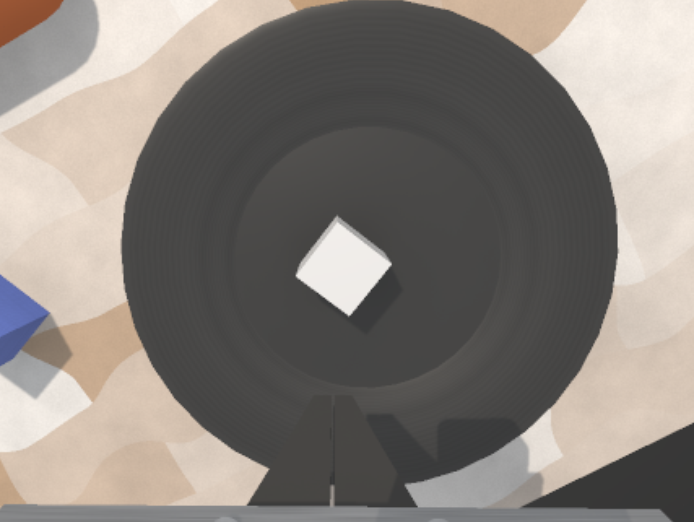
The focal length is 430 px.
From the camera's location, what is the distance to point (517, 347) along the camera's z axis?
19.5 cm

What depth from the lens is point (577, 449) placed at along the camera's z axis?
21.8 centimetres

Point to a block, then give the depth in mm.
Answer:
(343, 265), 164 mm

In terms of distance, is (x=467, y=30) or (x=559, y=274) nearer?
(x=467, y=30)

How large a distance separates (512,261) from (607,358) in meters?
0.071

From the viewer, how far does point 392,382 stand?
0.666 feet

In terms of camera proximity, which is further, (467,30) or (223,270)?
(223,270)

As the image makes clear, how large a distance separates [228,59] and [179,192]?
5.6 cm

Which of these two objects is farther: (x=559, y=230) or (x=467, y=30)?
(x=559, y=230)

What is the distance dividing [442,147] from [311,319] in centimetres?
9.5

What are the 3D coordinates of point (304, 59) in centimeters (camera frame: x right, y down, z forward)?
(-1.7, -7.8, 16.6)

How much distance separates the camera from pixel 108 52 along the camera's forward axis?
175 millimetres

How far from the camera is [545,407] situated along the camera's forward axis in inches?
7.68

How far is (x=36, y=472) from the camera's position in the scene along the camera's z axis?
211 mm

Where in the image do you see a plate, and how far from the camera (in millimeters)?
[415,182], 185 millimeters

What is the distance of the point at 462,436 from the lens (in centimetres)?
19.9

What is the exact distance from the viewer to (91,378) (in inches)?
7.96

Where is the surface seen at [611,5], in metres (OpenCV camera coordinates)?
(0.108, -0.104, 0.178)

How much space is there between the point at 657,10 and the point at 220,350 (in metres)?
0.234
